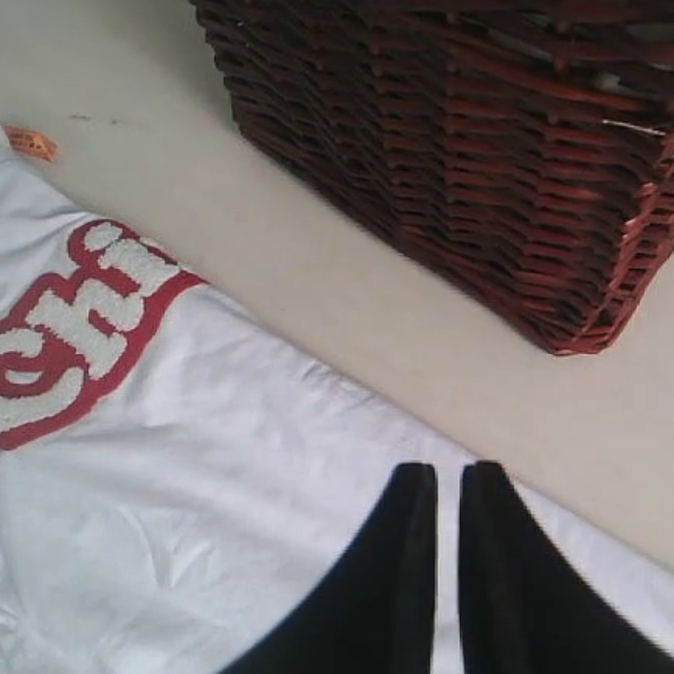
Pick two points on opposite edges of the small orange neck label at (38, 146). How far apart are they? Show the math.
Real size ≈ 3.4 cm
Edge pixels: (6, 133), (58, 154)
Size in pixels = √((58 − 6)² + (154 − 133)²) = 56 px
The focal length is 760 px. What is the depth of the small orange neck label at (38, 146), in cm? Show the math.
Depth = focal length × real size ÷ size in pixels = 760 × 3.4 ÷ 56 = 46.1 cm
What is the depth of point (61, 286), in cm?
41.8
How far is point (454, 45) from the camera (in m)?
0.268
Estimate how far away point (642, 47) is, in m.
0.221
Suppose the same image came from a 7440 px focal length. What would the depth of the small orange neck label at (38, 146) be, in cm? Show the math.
Depth = focal length × real size ÷ size in pixels = 7440 × 3.4 ÷ 56 = 451.7 cm
